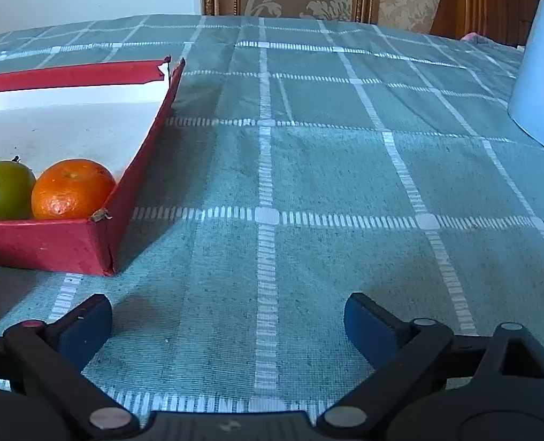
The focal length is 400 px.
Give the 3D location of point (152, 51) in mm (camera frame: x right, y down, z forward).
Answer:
(-135, -196, 420)

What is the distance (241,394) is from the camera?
13.4 cm

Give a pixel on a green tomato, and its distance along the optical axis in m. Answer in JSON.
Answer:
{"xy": [5, 189], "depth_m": 0.170}

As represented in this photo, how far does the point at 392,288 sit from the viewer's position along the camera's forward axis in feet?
0.582

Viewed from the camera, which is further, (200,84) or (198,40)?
(198,40)

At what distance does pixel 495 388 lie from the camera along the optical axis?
0.061 meters

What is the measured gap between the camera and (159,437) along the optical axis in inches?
2.01

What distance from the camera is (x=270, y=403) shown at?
13.2 centimetres

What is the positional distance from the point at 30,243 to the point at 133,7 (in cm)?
81.5

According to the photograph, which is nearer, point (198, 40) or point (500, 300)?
point (500, 300)

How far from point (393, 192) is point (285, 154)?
2.90 inches

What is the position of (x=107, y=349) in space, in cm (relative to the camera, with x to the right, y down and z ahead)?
(-6.3, 5.1, 14.1)

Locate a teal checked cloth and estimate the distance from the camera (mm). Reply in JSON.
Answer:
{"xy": [339, 169], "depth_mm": 249}

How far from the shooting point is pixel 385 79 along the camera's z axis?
387 millimetres

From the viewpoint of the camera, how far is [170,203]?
0.212 meters

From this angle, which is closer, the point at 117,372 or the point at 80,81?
the point at 117,372

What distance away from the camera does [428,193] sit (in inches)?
9.33

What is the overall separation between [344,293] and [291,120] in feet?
0.539

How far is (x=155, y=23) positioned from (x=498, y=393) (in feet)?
1.978
